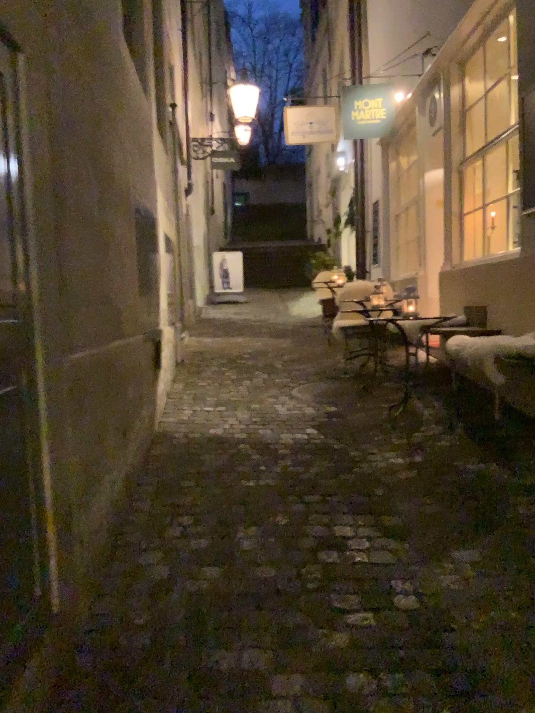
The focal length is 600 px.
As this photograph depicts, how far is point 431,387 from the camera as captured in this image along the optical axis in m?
4.82

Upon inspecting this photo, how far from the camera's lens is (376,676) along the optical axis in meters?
1.72

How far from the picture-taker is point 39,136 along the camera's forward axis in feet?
5.45

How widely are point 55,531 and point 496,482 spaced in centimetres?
219

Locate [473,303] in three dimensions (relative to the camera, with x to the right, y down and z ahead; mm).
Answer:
(1733, -377, 4992)

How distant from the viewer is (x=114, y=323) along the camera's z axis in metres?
2.69

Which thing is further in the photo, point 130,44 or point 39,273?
point 130,44

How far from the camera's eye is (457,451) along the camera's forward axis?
11.5 feet

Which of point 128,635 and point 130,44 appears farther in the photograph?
point 130,44

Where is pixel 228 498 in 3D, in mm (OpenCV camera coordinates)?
(-186, 735, 2928)

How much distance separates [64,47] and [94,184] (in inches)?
20.6

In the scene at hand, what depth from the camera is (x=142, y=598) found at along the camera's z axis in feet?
6.80

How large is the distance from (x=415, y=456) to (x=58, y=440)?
230 centimetres

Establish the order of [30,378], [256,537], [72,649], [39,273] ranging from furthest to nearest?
[256,537] → [72,649] → [39,273] → [30,378]

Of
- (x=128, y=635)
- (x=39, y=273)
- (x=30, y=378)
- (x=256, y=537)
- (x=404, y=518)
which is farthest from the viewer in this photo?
(x=404, y=518)

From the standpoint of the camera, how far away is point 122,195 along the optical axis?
301 cm

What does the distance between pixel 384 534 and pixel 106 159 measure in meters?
2.04

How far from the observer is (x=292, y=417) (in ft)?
14.2

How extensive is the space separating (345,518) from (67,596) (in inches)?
53.8

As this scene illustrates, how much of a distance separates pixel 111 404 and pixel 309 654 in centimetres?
124

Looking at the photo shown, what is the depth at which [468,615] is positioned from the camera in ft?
6.58

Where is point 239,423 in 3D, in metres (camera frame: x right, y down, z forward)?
(-0.19, 0.52, 4.19)
